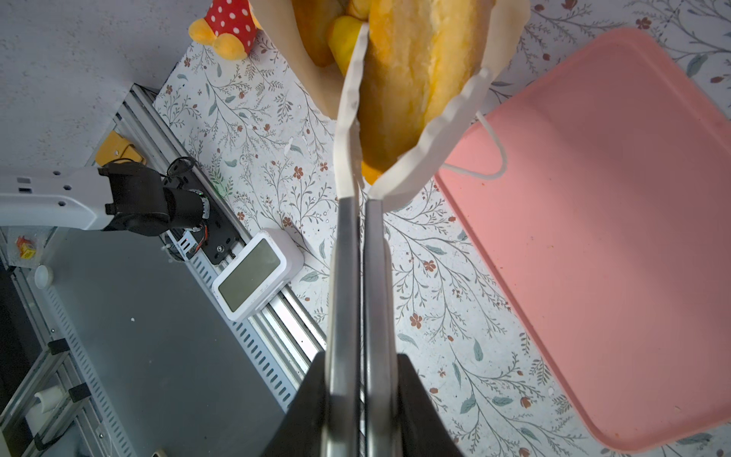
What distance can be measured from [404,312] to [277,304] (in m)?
0.208

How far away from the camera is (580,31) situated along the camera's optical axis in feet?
1.023

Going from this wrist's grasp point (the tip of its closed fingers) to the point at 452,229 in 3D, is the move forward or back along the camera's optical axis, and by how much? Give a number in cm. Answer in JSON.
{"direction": "forward", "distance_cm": 25.2}

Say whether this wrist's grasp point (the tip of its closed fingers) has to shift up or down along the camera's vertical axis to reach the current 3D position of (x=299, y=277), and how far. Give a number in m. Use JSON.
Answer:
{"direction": "down", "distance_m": 0.032}

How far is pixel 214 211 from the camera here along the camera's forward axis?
17.83 inches

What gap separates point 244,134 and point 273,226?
0.166 metres

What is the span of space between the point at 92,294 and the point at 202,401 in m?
0.353

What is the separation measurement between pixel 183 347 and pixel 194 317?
0.060m

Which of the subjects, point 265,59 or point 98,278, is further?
point 98,278

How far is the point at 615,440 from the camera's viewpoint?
11.12 inches

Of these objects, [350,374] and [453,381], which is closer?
[350,374]

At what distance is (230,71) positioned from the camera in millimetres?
468

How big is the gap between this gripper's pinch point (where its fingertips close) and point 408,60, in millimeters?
120

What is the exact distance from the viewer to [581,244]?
30.0cm

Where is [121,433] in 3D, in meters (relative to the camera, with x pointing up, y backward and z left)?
(-0.396, -0.511, 0.484)

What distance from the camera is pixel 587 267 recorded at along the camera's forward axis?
29.8 centimetres

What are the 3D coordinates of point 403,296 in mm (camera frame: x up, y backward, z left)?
(-98, -362, -57)

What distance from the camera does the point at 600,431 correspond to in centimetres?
28.8

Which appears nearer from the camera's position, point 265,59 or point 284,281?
point 284,281

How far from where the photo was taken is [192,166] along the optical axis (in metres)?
0.471

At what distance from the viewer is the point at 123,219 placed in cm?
33.1

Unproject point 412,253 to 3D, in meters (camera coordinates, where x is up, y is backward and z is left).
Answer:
(-0.041, -0.361, -0.069)

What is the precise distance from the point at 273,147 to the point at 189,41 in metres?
0.356

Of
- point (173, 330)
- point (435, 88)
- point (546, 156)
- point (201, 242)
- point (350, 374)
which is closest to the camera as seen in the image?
point (350, 374)

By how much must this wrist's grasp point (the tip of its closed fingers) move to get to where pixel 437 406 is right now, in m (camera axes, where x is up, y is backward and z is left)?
(-0.181, -0.248, -0.100)

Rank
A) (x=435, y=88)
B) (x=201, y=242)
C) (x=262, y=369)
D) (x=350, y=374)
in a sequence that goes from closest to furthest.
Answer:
1. (x=350, y=374)
2. (x=435, y=88)
3. (x=262, y=369)
4. (x=201, y=242)

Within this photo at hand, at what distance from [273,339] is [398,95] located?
414 millimetres
